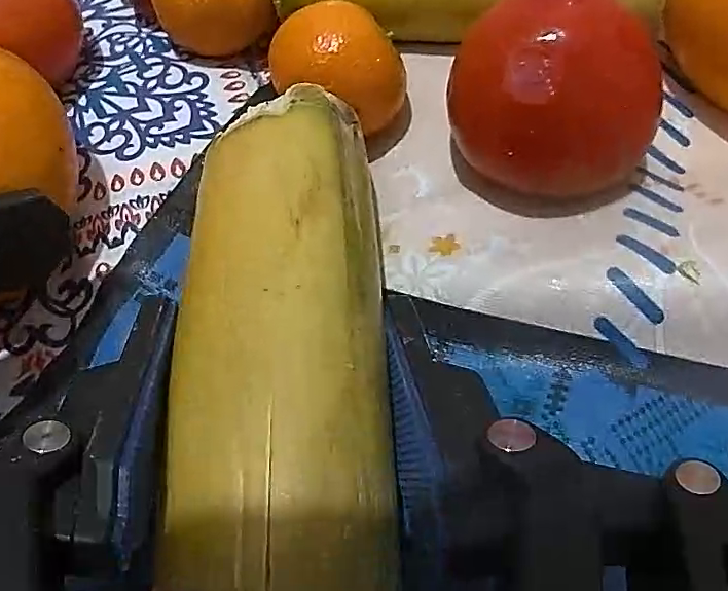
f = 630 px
<question>Find the distance between the spot at pixel (198, 379) and the camera. Report lengths in cm. No need to be exact. Number only.</question>
<answer>9</answer>
<question>Any idea how far the spot at pixel (198, 379) is from the spot at pixel (476, 29)? Report lengths in cm. No need to be exact. Number only.</question>
<answer>9</answer>
<question>Estimate the distance that separates the spot at pixel (544, 227) and the spot at pixel (102, 230). Report lengths in cm. No need to be exact. Number only.</question>
<answer>10</answer>
<question>In this picture, how far from the camera is the spot at pixel (26, 364)? Report lengths in cm. No need to be exact. Number only.</question>
<answer>12</answer>
<question>In terms of depth, which comes first from the camera: the spot at pixel (476, 29) or the spot at pixel (314, 556)?</question>
<answer>spot at pixel (314, 556)</answer>
